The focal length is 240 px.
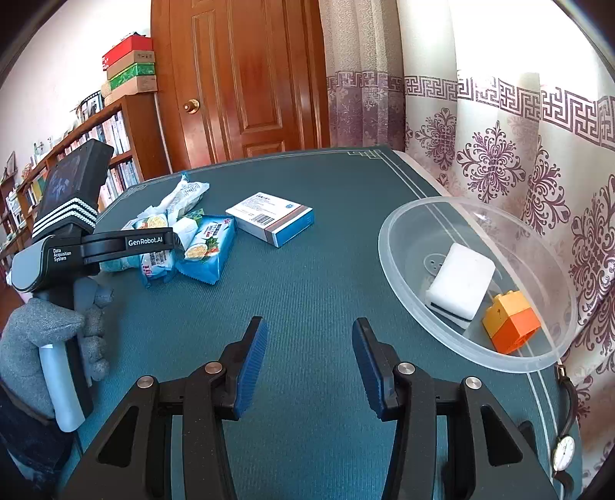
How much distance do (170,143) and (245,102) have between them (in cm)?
43.3

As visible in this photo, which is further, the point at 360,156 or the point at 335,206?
the point at 360,156

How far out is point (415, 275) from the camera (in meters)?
0.206

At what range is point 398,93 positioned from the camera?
51.3 centimetres

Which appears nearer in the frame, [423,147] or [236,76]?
[423,147]

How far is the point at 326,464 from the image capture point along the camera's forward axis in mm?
100

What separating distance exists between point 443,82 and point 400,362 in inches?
21.62

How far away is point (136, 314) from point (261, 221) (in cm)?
17.8

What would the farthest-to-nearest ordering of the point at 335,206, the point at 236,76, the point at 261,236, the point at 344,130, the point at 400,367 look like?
the point at 236,76, the point at 344,130, the point at 335,206, the point at 261,236, the point at 400,367

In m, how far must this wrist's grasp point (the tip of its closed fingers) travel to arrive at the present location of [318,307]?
0.065

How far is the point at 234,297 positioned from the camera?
20.9 centimetres

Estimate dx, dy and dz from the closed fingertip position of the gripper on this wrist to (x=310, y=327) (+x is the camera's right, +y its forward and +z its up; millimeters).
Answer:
(1, 50, -16)

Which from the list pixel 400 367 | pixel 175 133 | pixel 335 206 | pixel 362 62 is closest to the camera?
pixel 400 367

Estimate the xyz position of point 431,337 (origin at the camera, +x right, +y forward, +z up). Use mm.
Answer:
(95, 158, -59)

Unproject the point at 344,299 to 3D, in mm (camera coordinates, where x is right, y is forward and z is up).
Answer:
(31, 197, -33)

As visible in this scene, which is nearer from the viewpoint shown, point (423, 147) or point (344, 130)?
point (423, 147)

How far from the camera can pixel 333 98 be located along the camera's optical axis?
60.0 centimetres

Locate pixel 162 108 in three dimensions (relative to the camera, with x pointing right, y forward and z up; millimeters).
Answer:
(-708, 808, 736)

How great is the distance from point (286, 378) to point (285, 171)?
39.3 centimetres

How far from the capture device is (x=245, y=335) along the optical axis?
9.9 centimetres

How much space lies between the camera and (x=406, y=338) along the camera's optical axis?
162 millimetres

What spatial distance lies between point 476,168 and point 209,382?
1.298ft

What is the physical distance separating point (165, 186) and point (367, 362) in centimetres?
59.7

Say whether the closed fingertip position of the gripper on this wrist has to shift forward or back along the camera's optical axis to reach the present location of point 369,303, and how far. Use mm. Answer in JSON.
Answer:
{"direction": "forward", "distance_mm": 63}

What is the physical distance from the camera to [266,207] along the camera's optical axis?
0.289 m

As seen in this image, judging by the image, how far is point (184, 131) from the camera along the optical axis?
2.933ft

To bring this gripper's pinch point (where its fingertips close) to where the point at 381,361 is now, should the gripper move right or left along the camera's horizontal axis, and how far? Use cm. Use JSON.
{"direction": "right", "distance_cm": 2.7}
